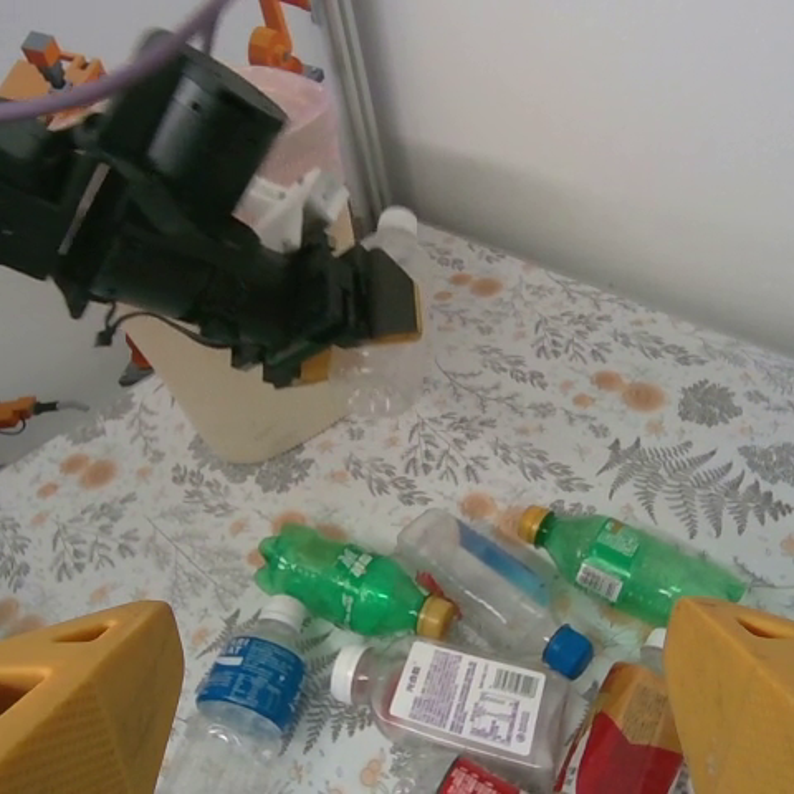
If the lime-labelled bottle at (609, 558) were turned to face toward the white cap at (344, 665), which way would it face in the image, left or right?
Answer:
Left
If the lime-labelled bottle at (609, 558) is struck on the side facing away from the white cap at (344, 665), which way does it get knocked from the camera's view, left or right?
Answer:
Left
